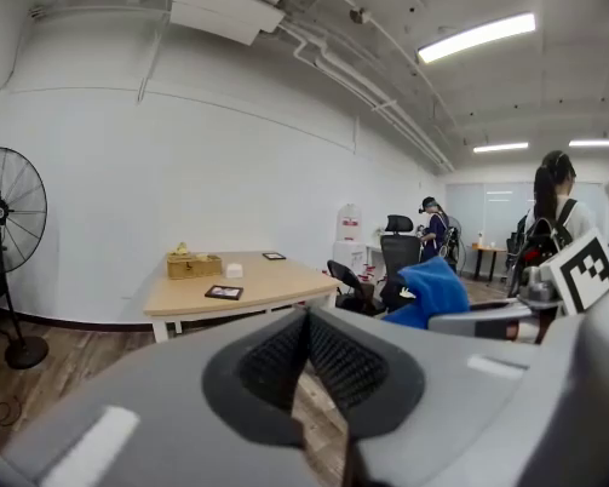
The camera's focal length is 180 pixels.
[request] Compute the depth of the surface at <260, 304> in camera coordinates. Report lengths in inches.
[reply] About 30.7 inches
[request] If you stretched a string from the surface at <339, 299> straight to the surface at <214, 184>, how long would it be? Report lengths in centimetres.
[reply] About 151.3 centimetres
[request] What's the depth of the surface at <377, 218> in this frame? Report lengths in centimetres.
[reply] About 284.2 centimetres
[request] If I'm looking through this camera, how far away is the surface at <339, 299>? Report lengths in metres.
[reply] About 1.598 metres
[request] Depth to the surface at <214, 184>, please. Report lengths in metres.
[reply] About 1.454 metres
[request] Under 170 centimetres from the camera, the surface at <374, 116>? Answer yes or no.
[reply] No
